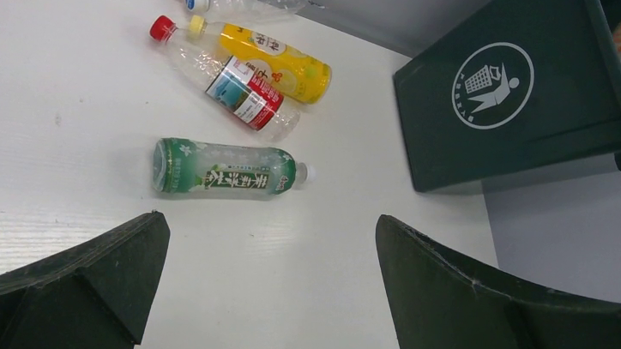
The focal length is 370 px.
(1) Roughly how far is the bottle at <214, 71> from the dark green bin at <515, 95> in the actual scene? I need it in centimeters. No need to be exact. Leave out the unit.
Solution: 43
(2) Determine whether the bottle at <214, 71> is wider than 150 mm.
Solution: no
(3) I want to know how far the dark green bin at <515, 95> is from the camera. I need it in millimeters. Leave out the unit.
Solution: 538
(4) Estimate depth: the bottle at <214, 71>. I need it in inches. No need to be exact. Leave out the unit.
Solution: 19
